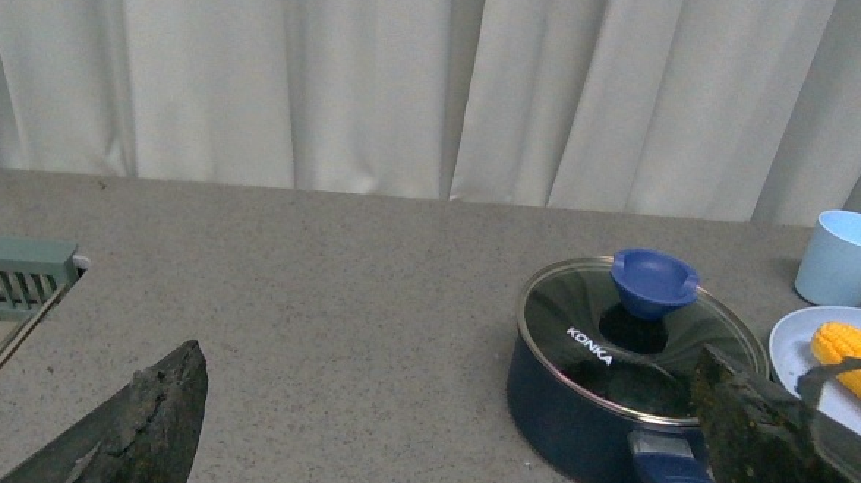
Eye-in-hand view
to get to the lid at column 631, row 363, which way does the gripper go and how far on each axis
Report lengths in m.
right: 0.145 m, down: 0.182 m, forward: 0.212 m
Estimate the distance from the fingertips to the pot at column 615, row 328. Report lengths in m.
0.329 m
